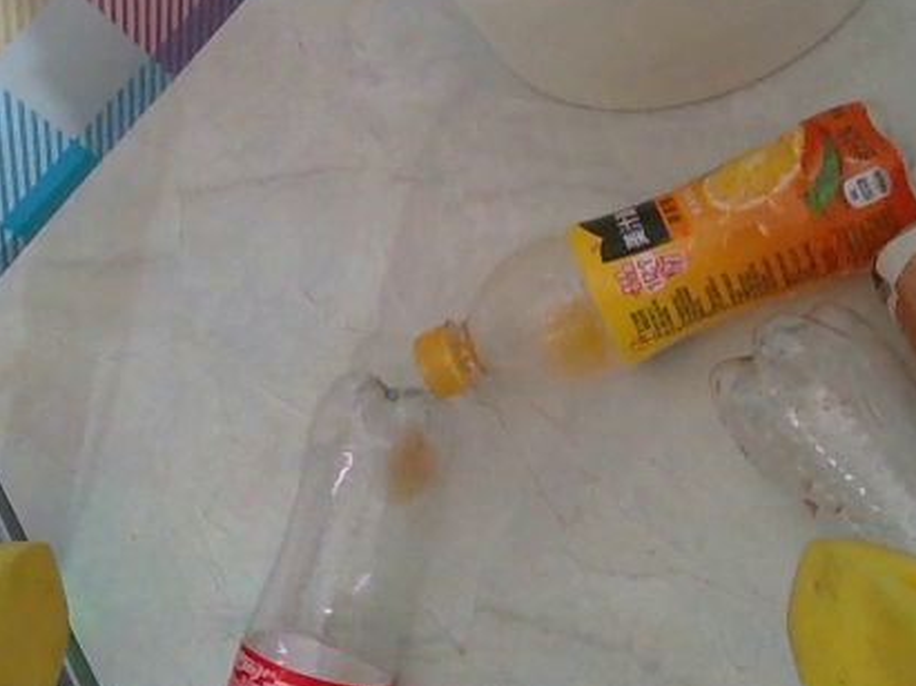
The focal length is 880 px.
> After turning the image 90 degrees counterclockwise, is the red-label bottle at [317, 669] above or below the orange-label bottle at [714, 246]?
Below
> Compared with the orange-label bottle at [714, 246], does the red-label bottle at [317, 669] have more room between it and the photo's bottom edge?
No
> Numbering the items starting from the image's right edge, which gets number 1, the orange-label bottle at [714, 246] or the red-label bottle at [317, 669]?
The orange-label bottle
